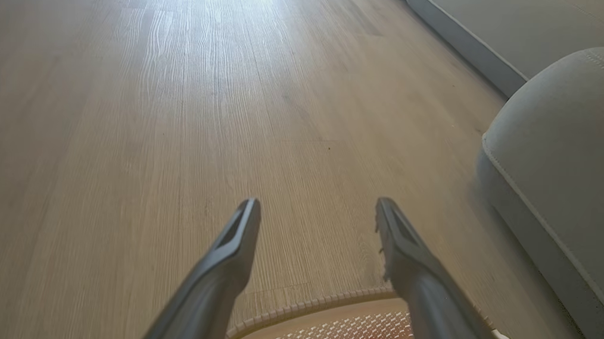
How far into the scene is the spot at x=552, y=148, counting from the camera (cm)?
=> 41.5cm
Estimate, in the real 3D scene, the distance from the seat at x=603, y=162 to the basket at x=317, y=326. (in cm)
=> 43.5cm
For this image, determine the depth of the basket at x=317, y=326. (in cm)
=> 28.8cm
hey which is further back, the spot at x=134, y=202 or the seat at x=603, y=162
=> the spot at x=134, y=202
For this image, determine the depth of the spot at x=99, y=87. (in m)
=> 0.661m
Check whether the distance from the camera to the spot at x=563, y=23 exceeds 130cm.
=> no
